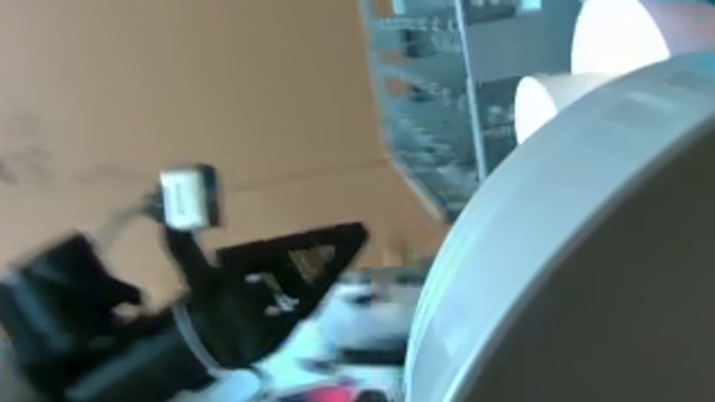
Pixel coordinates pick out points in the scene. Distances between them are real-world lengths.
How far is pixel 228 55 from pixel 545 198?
1040 mm

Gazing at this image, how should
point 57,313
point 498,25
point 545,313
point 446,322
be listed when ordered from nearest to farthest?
point 446,322
point 545,313
point 498,25
point 57,313

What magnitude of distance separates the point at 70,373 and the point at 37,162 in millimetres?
699

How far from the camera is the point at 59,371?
0.46 metres

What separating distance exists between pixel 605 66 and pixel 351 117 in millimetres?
744

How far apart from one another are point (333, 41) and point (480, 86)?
2.229ft

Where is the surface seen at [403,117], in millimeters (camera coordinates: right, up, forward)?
(55, 98, 849)

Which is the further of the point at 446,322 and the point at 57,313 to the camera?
the point at 57,313

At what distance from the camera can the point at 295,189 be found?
1.10 meters

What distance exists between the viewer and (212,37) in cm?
107.3

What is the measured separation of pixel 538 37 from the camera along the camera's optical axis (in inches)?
16.86

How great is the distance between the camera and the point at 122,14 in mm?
1061

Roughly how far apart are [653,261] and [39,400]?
1.390 ft

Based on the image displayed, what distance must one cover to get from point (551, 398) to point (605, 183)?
68mm

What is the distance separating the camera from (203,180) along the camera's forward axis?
0.48m

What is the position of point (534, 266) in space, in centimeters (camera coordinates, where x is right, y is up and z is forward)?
(1.7, -0.6, 7.1)

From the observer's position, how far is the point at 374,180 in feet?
3.59

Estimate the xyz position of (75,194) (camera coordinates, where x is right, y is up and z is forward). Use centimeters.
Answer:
(-40.9, 1.1, 109.0)

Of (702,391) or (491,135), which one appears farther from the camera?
(491,135)

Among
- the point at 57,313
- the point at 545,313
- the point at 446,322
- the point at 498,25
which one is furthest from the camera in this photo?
the point at 57,313

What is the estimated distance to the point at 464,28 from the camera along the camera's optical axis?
1.393 ft

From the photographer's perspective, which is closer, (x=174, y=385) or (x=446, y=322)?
(x=446, y=322)

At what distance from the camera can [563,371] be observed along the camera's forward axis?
12.7 centimetres
